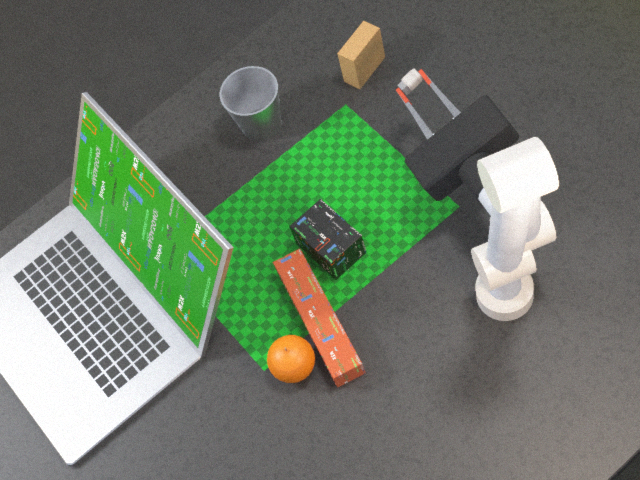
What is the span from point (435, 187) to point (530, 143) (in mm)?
338

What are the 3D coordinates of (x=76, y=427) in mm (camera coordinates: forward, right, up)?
(1500, -338, -260)

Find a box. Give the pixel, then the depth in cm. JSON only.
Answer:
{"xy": [361, 54], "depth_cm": 164.6}

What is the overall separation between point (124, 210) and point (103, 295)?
136 millimetres

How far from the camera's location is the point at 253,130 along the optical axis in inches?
64.87

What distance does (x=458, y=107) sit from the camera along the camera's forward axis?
1.653 meters

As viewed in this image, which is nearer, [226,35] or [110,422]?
[110,422]

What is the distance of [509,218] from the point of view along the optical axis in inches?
46.83

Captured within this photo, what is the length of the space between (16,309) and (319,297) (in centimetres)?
46.2

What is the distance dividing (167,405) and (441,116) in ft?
1.953

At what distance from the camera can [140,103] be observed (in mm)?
2681

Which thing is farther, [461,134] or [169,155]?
[169,155]

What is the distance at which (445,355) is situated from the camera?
1472 mm

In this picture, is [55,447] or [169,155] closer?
[55,447]

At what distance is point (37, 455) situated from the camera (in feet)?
4.933

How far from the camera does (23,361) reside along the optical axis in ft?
5.125

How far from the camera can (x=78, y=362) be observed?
5.074 feet

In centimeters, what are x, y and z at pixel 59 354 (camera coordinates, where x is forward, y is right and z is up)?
(155.8, -37.5, -16.5)
